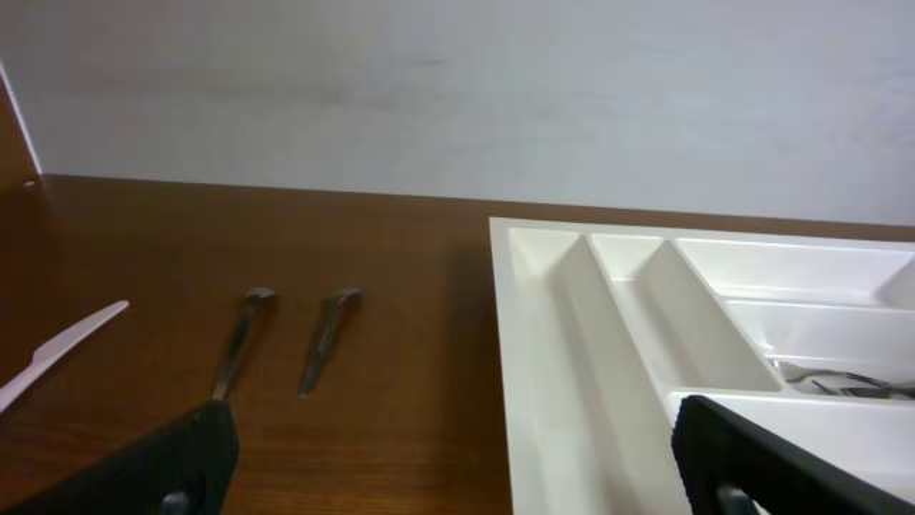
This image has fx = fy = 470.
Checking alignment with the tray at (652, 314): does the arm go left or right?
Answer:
Right
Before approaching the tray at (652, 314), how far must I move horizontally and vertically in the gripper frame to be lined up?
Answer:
Right: 179 millimetres, down: 162 millimetres
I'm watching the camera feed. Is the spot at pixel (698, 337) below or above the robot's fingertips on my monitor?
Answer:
Above
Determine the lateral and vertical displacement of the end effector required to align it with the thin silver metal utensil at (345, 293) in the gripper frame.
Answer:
Left: 103 millimetres, down: 141 millimetres
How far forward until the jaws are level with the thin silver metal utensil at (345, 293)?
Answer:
About 291 millimetres
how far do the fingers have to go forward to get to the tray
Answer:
About 292 millimetres
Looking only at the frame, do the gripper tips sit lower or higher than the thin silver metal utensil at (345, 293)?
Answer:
Lower
